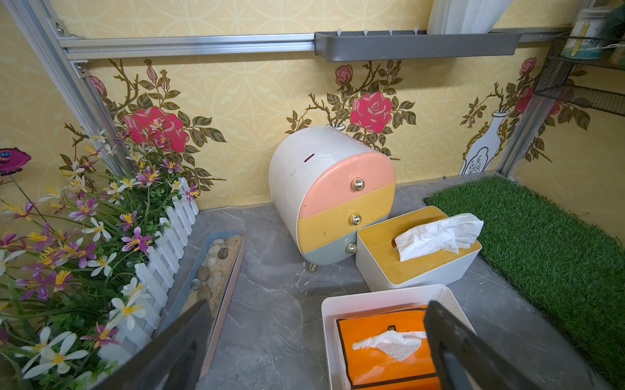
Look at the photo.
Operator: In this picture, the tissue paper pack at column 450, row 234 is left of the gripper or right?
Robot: It's right for the tissue paper pack at column 450, row 234.
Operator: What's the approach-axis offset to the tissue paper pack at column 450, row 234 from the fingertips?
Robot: Still 23.7 centimetres.
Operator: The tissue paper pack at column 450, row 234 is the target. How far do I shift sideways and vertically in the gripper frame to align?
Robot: Move the gripper 23.3 centimetres right and 14.6 centimetres down.
